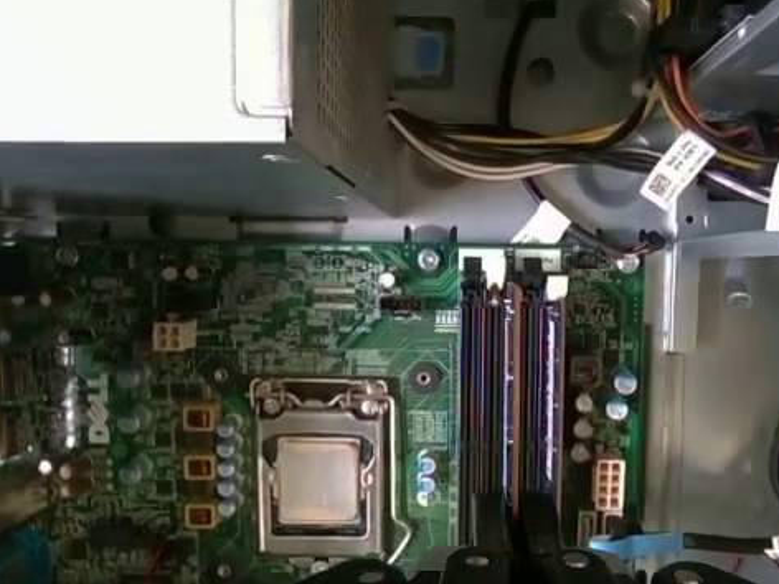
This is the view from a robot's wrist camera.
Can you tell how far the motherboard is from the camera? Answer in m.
0.234 m
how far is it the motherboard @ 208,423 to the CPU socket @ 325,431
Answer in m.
0.042 m
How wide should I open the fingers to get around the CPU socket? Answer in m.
0.049 m
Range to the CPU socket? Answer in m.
0.237 m
